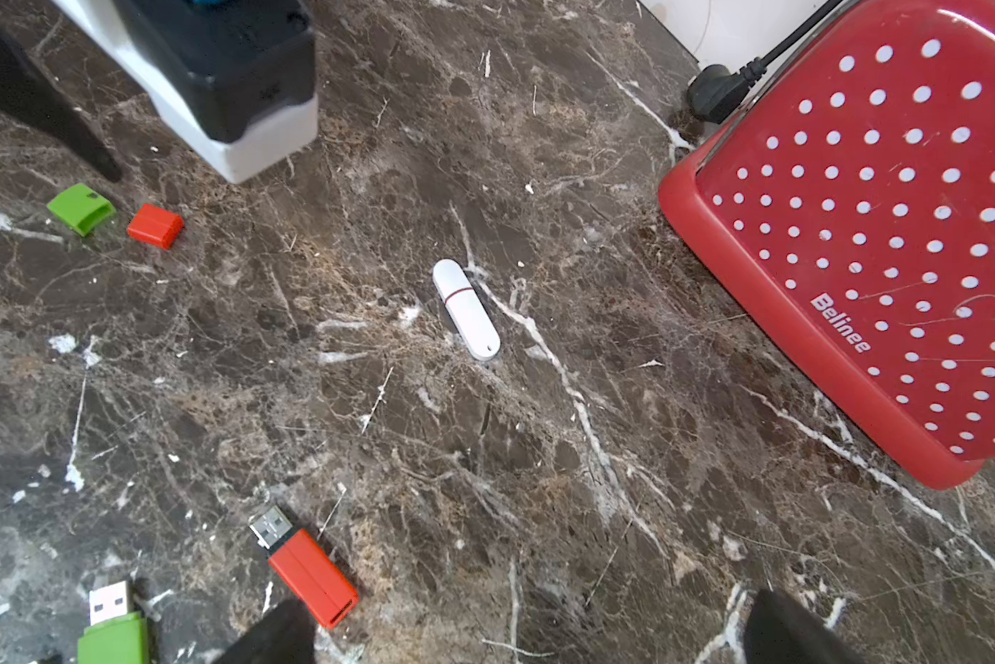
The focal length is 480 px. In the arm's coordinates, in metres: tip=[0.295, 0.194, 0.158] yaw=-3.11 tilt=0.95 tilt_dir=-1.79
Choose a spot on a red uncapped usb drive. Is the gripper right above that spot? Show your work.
Red uncapped usb drive: at (310, 573)
Where the gripper would land: (432, 602)
Gap right in the image ≈ -0.054 m
Gap up in the image ≈ 0.010 m
Image right, in the arm's axes = (cos(yaw), sin(yaw)) = (cos(-3.11), sin(-3.11)) = (-1.000, -0.032)
Image up, in the arm's axes = (-sin(yaw), cos(yaw)) = (0.032, -1.000)
Move = gap right × image right + gap up × image up = -0.054 × (-1.000, -0.032) + 0.010 × (0.032, -1.000) = (0.054, -0.008) m
Goal = tip + move = (0.295, 0.194) + (0.054, -0.008) = (0.349, 0.186) m
Length of the move = √(0.054² + (-0.008)²) = 0.055 m
Lined up (within 0.02 m)? 0.055 ≥ 0.02, so no
